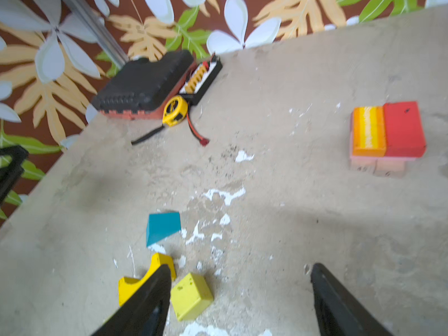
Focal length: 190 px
> If the photo were flipped vertically, which side would the red block near 405,138 be on, left or right?
right
> Numbering the items starting from the image's left edge, which gets number 1, the orange block near 368,117 or the yellow-green block near 191,298?
the yellow-green block
> Measuring in pixels up from the bottom edge of the photo, is the orange block near 368,117 at a lesser height than the yellow-green block near 191,298?
no
> The arm must reach the red block near 405,138, starting from the yellow-green block near 191,298; which direction across the image is that, right or left?
right
> Going from the bottom of the image toward the top, which do you get to later: the yellow-green block near 191,298 or the orange block near 368,117?
the orange block
